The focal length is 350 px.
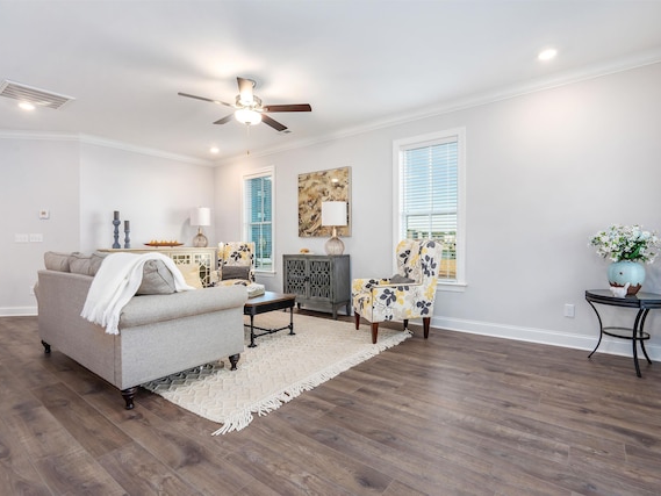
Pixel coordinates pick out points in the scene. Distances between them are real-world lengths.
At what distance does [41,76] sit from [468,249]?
15.0 feet

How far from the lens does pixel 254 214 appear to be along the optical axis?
6.27 meters

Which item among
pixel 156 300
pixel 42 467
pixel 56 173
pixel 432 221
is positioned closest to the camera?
pixel 42 467

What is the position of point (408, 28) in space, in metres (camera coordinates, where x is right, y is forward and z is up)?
(0.58, 2.60, 1.64)

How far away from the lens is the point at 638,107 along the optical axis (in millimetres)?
2936

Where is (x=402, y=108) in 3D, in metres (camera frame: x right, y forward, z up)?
(0.86, 4.14, 1.66)

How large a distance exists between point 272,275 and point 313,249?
3.33 feet

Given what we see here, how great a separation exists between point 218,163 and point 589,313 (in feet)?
20.5

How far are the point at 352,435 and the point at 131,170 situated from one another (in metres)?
5.59

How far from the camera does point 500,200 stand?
3663 millimetres

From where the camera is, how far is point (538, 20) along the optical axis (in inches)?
97.3

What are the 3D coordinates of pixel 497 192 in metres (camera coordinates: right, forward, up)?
(1.79, 3.68, 0.59)

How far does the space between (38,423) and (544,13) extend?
4.12 metres

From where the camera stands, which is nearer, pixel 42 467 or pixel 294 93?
pixel 42 467

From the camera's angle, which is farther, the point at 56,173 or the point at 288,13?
the point at 56,173

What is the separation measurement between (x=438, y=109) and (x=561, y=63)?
1.27 metres

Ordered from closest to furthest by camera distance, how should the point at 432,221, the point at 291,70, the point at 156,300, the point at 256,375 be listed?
the point at 156,300
the point at 256,375
the point at 291,70
the point at 432,221

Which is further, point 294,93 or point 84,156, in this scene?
point 84,156

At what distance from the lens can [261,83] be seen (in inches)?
136

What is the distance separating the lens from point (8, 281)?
5.11 m

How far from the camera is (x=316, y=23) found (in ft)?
8.37

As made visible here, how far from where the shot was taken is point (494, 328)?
3714 mm

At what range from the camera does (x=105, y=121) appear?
4641 millimetres
